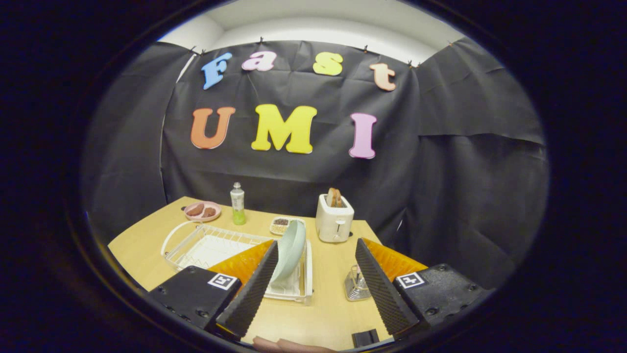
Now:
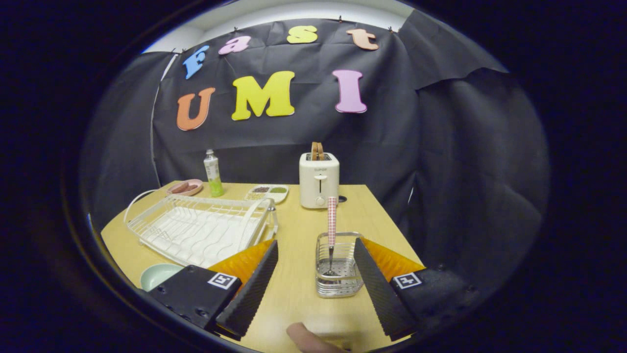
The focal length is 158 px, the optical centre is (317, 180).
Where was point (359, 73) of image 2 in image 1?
[374, 118]
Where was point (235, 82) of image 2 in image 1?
[258, 108]
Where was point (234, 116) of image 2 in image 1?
[254, 145]
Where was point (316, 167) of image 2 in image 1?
[337, 214]
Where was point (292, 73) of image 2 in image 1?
[314, 110]
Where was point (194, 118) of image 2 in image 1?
[210, 137]
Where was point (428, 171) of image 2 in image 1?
[416, 210]
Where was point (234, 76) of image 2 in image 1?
[256, 100]
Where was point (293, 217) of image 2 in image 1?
[315, 249]
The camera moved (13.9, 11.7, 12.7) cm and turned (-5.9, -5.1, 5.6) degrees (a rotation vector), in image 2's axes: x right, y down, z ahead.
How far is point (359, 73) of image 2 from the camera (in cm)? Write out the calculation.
In image 1: (374, 118)
Lens distortion: too large to triangulate
Estimated depth ≈ 64.4 cm
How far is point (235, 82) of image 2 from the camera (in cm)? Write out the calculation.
In image 1: (258, 108)
Lens distortion: too large to triangulate
Estimated depth ≈ 62.4 cm
